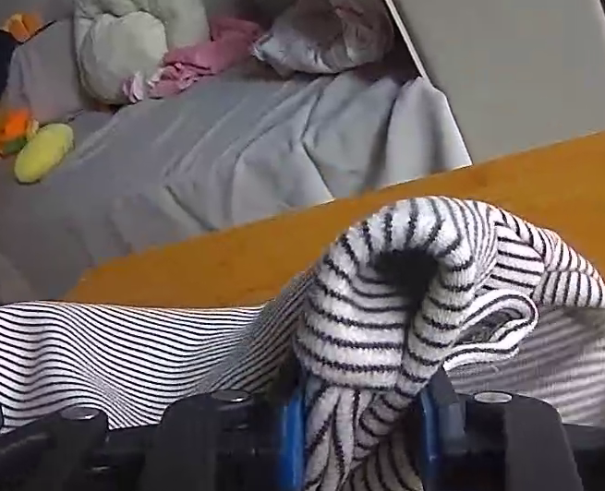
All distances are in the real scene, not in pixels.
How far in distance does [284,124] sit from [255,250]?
1.611ft

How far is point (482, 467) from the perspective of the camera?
0.091 m

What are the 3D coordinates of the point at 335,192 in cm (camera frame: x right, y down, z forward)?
(4.4, -7.0, 91.5)

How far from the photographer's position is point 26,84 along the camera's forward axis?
197.7cm

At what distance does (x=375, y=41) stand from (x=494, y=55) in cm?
19.3

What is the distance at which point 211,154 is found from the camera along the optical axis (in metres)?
1.013

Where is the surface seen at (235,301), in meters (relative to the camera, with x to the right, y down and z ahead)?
(-0.041, 0.034, 0.424)

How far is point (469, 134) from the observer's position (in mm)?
795

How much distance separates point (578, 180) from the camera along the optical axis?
343 millimetres

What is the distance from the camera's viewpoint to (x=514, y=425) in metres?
0.087

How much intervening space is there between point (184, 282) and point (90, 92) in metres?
1.408

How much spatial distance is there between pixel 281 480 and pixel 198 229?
1004 mm

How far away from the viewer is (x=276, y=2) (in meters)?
1.338

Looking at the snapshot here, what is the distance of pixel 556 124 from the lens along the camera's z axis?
2.435ft

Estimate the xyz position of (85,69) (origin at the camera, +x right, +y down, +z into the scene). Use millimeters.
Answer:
(-562, -442, 1670)

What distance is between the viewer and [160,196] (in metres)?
1.074
